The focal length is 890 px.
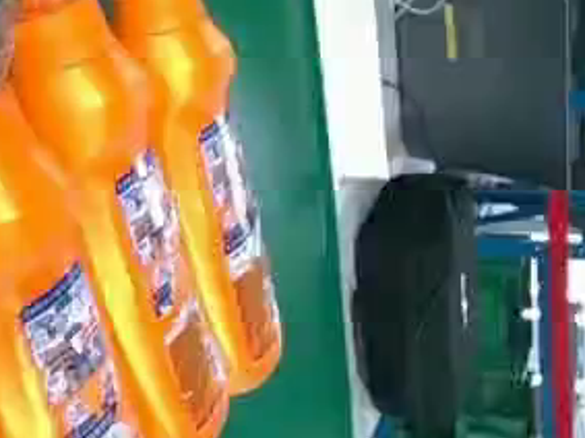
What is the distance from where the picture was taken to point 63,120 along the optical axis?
393 mm

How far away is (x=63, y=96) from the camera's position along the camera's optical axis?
0.393 meters

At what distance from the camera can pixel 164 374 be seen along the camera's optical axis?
465 mm

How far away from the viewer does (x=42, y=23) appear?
15.29 inches

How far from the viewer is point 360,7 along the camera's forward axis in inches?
36.16

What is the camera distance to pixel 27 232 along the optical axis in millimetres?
354

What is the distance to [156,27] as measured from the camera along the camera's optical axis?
490 millimetres

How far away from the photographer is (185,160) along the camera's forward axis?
0.510 meters

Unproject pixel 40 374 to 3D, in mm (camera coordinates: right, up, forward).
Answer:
(-108, -67, 373)

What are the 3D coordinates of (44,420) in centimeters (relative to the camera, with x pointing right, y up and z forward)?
(-10.7, -8.7, 37.8)

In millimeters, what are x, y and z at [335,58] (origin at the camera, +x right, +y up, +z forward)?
(41, 164, 919)

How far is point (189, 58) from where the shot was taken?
498 mm
